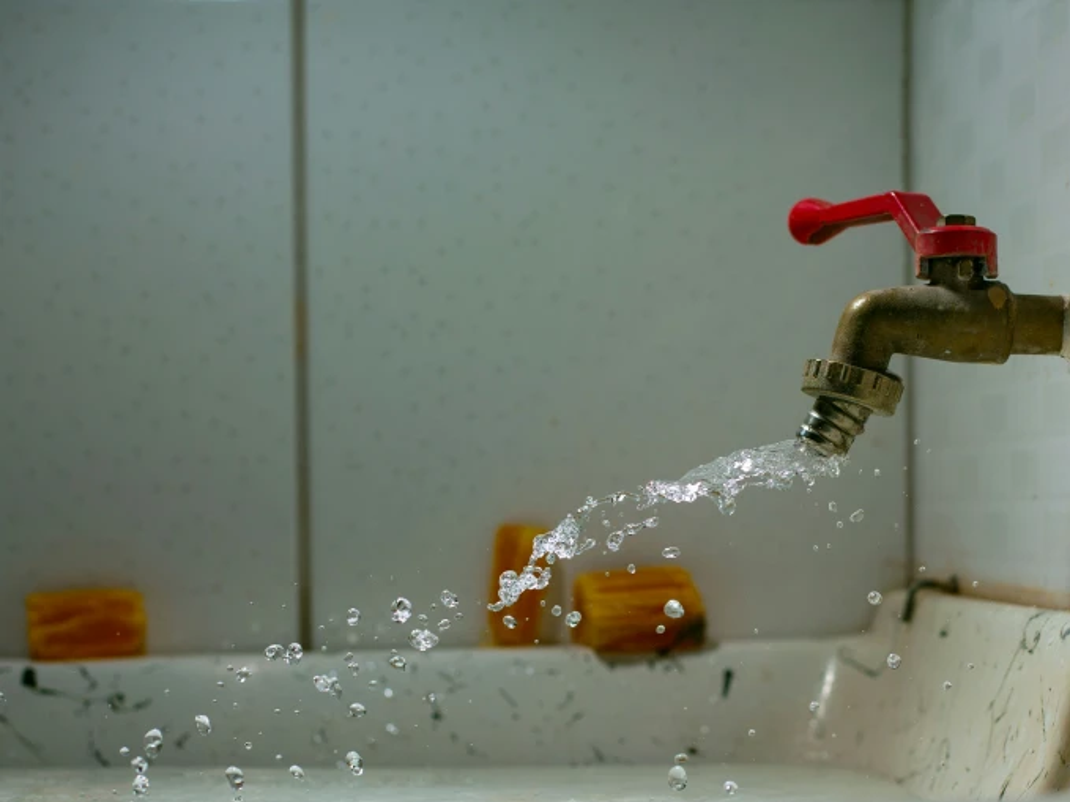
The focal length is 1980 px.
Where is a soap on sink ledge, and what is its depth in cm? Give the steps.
Location: (639, 612)
Edges: (574, 608), (705, 615)
Size in pixels = sqrt((705 - 574)^2 + (615 - 608)^2) = 131 px
Real size ≈ 5.3 cm
Distance = focal length * real size / size in pixels = 1980 * 5.3 / 131 = 80.1 cm
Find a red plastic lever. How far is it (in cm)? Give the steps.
Location: (906, 218)
Edges: (790, 210), (996, 241)
Size in pixels = sqrt((996 - 790)^2 + (241 - 210)^2) = 208 px
Real size ≈ 6.8 cm
Distance = focal length * real size / size in pixels = 1980 * 6.8 / 208 = 64.7 cm
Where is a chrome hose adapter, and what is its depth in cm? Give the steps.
Location: (843, 402)
Edges: (799, 437), (887, 372)
Size in pixels = sqrt((887 - 799)^2 + (437 - 372)^2) = 109 px
Real size ≈ 3.4 cm
Distance = focal length * real size / size in pixels = 1980 * 3.4 / 109 = 61.8 cm
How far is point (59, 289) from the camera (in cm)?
83.0
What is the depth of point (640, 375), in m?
0.846
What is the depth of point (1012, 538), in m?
0.733
